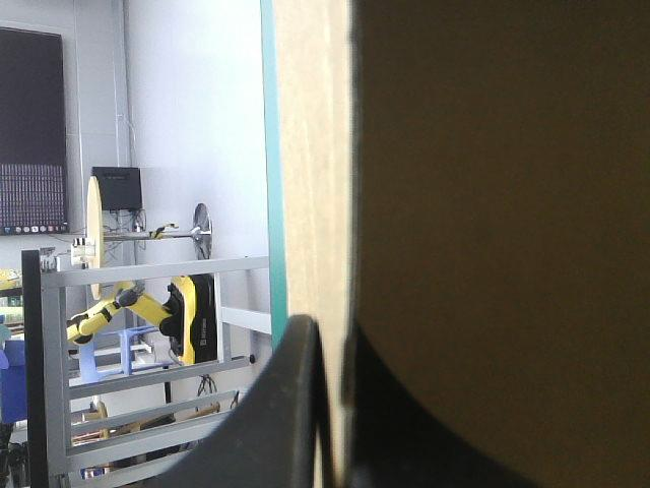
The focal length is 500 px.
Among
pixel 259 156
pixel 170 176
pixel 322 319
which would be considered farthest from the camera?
pixel 170 176

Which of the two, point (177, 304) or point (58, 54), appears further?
point (58, 54)

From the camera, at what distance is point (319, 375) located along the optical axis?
9.6 centimetres

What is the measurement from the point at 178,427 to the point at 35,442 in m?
0.450

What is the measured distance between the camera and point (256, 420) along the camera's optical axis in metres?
0.075

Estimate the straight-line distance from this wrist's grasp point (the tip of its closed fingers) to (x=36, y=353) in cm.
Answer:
126.6

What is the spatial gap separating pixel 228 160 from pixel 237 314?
841mm

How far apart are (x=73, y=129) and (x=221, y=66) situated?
2253 mm

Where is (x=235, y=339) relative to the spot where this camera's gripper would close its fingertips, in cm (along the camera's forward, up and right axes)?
(244.2, -58.0, -43.8)

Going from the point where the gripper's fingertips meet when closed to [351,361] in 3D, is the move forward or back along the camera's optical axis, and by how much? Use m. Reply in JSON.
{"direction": "back", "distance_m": 0.028}

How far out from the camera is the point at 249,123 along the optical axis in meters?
2.431

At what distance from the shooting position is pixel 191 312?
2458mm

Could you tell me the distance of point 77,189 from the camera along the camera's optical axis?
433.3 centimetres

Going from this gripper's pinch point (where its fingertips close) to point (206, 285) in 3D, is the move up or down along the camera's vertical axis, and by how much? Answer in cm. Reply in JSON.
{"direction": "down", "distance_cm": 30.5}

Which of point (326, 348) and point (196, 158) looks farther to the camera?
point (196, 158)

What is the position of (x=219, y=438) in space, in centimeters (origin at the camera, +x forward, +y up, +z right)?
(7.0, -3.0, -1.4)

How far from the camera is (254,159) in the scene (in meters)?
2.395

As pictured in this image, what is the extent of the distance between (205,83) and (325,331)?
2984mm

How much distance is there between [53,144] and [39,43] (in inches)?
32.85

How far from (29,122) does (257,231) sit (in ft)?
9.368

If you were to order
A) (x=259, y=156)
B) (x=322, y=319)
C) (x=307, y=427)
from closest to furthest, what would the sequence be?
(x=307, y=427)
(x=322, y=319)
(x=259, y=156)

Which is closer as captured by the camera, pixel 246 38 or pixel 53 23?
pixel 246 38

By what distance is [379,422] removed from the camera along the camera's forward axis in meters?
0.073

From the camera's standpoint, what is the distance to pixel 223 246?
2748 mm

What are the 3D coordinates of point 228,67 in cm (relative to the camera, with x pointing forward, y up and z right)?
(262.9, 79.0, -48.4)

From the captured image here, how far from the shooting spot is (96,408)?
2.946 meters

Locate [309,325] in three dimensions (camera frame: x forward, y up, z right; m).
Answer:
(0.108, -0.023, -0.002)
